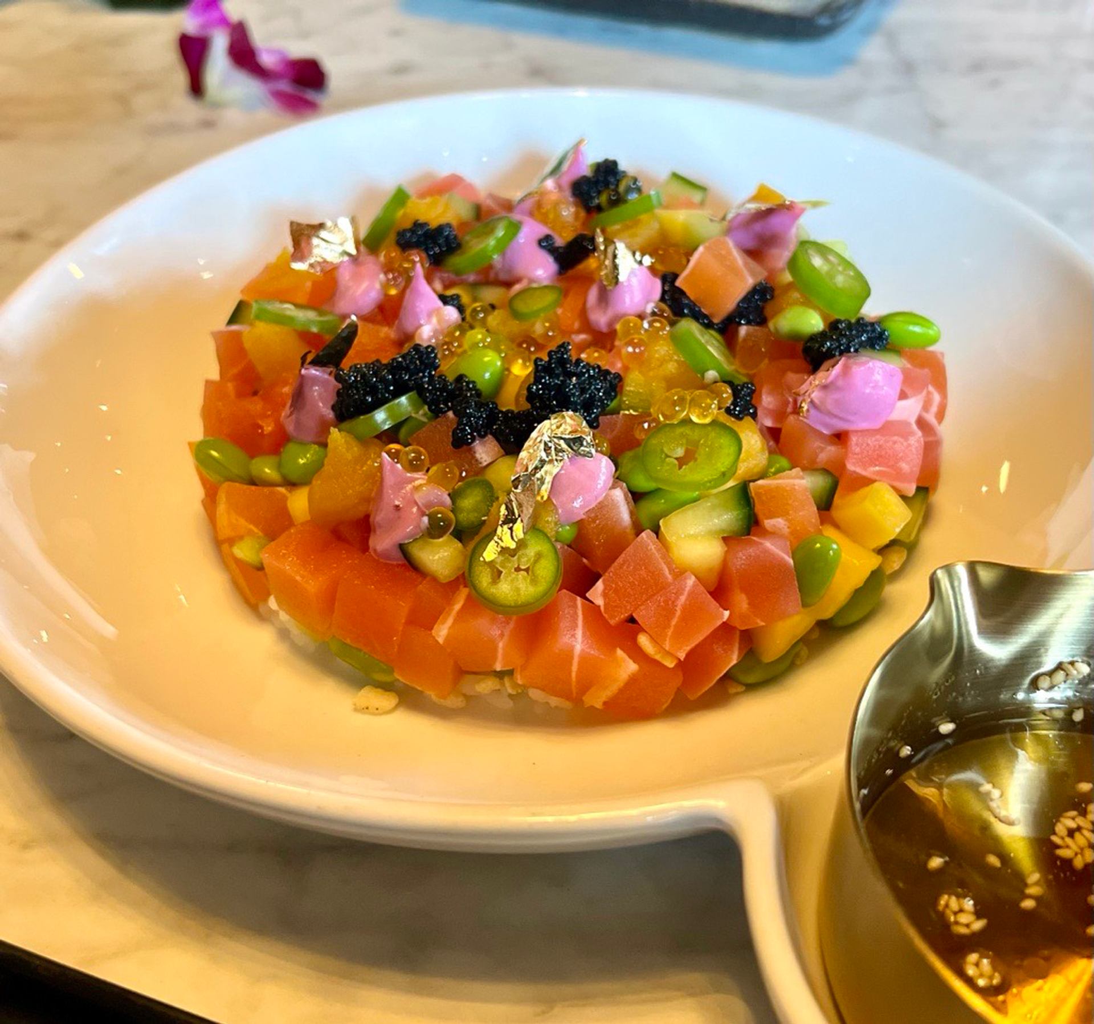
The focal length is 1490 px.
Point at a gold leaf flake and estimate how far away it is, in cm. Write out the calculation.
Position in the image: (538, 474)
Endpoints: (485, 560), (576, 413)
Size in the image = √((576 − 485)² + (560 − 413)²) = 173 px
True size ≈ 2.9 cm
Depth = focal length × true size ÷ size in the image = 1490 × 2.9 ÷ 173 = 25.0 cm
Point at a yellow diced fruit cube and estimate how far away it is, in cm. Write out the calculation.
Position in the image: (845, 573)
Endpoints: (828, 618), (856, 543)
Size in the image = √((856 − 828)² + (618 − 543)²) = 80 px
True size ≈ 1.4 cm
Depth = focal length × true size ÷ size in the image = 1490 × 1.4 ÷ 80 = 26.1 cm
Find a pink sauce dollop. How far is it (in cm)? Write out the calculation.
Position in the image: (400, 510)
Endpoints: (382, 561), (415, 473)
Size in the image = √((415 − 382)² + (561 − 473)²) = 94 px
True size ≈ 1.6 cm
Depth = focal length × true size ÷ size in the image = 1490 × 1.6 ÷ 94 = 25.4 cm
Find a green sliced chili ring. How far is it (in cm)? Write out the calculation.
Position in the image: (695, 455)
Endpoints: (643, 459), (739, 452)
Size in the image = √((739 − 643)² + (459 − 452)²) = 96 px
True size ≈ 1.7 cm
Depth = focal length × true size ÷ size in the image = 1490 × 1.7 ÷ 96 = 26.4 cm
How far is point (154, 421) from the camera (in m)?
0.293
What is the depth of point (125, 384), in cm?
29.3
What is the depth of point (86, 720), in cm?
22.0
